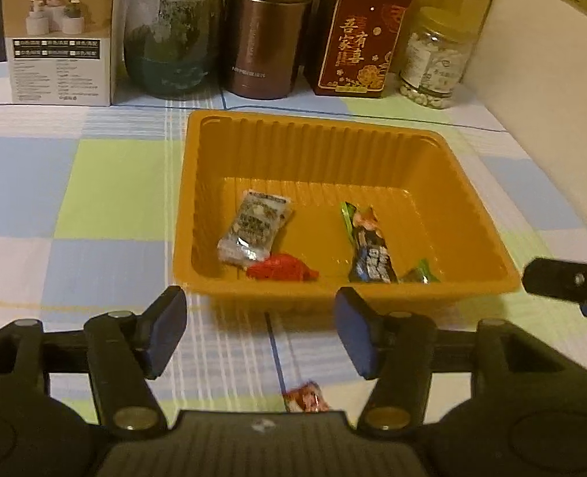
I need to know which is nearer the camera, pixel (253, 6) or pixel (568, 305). Pixel (568, 305).
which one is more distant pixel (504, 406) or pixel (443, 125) Pixel (443, 125).
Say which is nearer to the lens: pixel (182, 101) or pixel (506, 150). Pixel (182, 101).
